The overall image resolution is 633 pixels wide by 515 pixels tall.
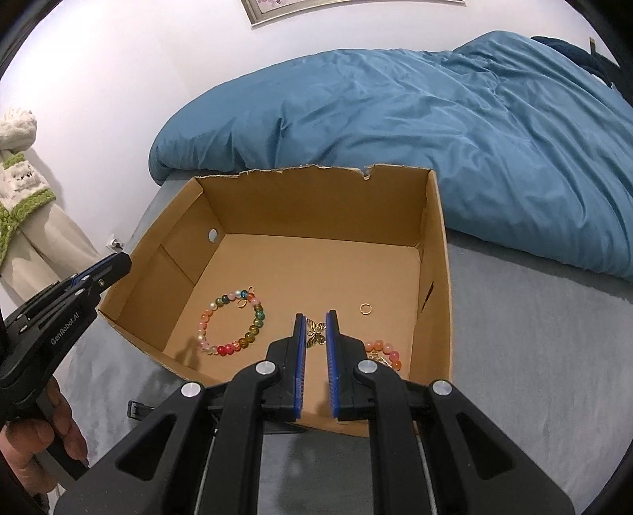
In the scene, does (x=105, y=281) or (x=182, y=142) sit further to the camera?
(x=182, y=142)

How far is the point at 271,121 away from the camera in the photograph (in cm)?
34.6

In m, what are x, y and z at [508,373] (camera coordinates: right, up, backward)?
(0.193, -0.112, -0.163)

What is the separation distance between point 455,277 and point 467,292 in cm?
2.4

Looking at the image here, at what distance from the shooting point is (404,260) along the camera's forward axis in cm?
28.0

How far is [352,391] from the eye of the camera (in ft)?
0.23

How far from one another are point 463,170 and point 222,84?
67.5cm

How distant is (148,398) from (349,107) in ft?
1.61

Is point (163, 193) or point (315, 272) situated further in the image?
point (163, 193)

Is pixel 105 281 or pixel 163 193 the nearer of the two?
pixel 105 281

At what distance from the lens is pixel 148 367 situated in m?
0.25

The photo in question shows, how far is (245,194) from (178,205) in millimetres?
90

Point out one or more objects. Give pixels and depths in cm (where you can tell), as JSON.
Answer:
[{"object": "gold butterfly pendant", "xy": [315, 332], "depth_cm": 24.7}, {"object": "open cardboard box", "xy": [316, 206], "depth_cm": 28.4}, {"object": "orange bead bracelet", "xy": [385, 350]}, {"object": "multicoloured bead bracelet", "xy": [234, 323]}, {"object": "small gold ring", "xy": [365, 308]}]

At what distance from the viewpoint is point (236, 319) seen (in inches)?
10.84

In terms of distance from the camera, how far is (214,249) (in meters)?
0.35

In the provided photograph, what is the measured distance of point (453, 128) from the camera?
25.8 cm

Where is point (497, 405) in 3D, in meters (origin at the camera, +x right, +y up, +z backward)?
(0.174, -0.137, -0.149)

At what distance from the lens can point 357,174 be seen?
0.774 ft
